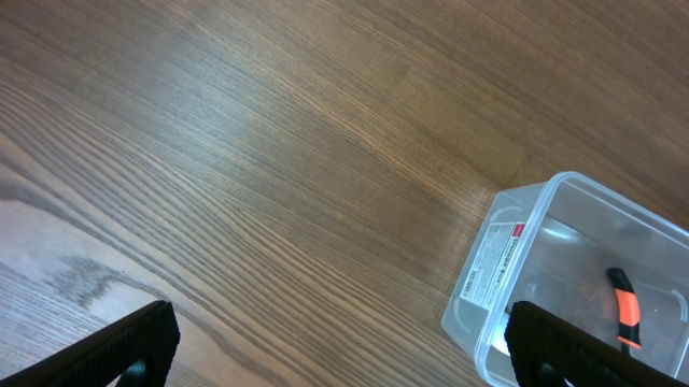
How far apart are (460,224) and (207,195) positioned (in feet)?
0.847

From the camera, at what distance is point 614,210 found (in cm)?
30.0

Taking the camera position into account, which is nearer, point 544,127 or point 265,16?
point 265,16

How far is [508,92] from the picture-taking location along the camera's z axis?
0.386 meters

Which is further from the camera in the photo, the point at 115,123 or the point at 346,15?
the point at 346,15

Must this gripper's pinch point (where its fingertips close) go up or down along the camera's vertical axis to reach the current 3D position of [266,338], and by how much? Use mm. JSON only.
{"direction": "down", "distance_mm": 105}

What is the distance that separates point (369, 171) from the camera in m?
0.358

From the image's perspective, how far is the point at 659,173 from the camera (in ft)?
1.344

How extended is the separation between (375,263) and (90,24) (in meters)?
0.357

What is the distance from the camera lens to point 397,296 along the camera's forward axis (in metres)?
0.356

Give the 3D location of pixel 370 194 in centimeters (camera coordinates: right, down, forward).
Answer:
(2.6, 0.0, 35.7)

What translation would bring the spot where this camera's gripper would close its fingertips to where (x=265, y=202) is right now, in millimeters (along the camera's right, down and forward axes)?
(-77, -26, 246)

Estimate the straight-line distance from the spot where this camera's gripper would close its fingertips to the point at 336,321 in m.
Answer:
0.267

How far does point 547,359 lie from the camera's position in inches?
3.09

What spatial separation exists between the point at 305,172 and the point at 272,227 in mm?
63

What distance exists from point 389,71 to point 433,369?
313 millimetres

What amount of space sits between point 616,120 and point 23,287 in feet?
2.080

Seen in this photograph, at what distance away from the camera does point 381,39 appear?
1.206ft

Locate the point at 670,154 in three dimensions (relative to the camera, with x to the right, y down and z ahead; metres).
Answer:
(0.388, -0.048, 0.413)

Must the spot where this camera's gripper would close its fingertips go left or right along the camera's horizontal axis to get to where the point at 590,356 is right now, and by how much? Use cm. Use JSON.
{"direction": "right", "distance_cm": 4.7}

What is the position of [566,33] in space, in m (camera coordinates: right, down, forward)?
(0.257, -0.186, 0.400)

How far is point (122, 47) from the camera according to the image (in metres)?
0.329

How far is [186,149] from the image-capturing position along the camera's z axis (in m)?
0.333

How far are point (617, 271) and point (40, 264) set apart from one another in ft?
1.897

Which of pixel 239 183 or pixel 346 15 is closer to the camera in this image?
pixel 239 183
